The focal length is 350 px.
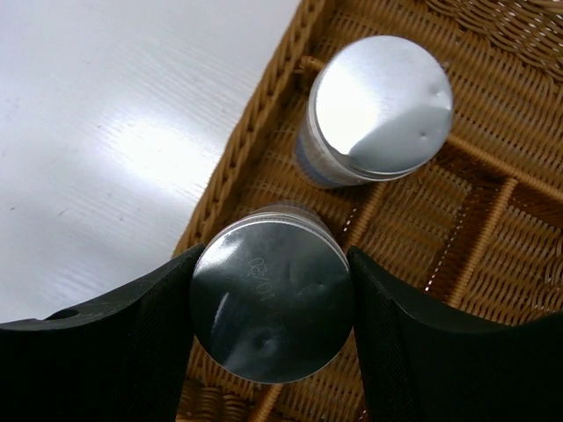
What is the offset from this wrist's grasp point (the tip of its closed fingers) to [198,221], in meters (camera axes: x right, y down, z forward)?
(-0.055, -0.011, 0.083)

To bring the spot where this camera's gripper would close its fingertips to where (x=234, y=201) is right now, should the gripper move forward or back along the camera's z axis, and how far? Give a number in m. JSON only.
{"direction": "forward", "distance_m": 0.120}

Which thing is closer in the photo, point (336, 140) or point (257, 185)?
point (336, 140)

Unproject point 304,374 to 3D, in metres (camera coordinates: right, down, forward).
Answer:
(0.005, 0.056, 0.115)

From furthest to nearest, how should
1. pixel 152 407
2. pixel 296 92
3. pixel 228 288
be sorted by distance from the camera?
pixel 296 92 → pixel 228 288 → pixel 152 407

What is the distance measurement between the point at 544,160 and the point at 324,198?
0.194 metres

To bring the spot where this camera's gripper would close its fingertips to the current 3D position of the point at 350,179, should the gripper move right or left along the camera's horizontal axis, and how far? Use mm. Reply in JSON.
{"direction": "right", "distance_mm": 36}

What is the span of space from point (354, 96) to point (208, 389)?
10.03 inches

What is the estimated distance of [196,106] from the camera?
29.0cm

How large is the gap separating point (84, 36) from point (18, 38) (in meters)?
0.053

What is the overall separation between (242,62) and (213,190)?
126 millimetres

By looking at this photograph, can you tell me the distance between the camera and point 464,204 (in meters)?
0.289

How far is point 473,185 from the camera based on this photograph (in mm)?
287

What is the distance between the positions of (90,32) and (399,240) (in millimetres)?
313

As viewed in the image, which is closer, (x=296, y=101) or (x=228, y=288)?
(x=228, y=288)

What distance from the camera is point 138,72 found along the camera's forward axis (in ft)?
0.945

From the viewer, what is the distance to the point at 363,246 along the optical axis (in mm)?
288

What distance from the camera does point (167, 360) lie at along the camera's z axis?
10.4 cm

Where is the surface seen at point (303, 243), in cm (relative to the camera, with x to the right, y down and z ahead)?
(0.5, 1.1, 11.3)

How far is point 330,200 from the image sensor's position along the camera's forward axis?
28.9 cm

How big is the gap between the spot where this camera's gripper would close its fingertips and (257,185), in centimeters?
14.3

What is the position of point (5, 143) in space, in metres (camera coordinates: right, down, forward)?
(-0.237, -0.054, 0.285)

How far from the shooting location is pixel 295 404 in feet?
0.948

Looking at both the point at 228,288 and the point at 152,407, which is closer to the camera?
the point at 152,407

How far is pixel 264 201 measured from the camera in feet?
0.937

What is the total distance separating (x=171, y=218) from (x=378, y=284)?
229mm

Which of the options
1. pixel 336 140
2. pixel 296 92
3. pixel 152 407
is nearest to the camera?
pixel 152 407
